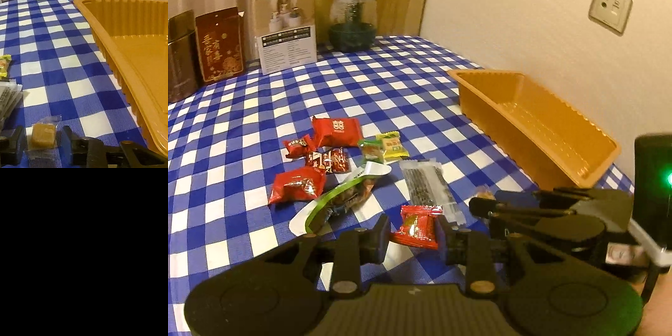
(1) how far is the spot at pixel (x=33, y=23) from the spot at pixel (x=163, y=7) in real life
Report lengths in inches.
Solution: 10 in
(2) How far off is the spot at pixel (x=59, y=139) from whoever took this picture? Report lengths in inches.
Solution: 7 in
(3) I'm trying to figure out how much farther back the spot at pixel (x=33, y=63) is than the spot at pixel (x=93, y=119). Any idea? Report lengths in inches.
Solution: 3 in
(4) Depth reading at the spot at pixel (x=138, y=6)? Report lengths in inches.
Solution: 12 in
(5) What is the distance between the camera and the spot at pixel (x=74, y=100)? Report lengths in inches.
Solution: 8 in
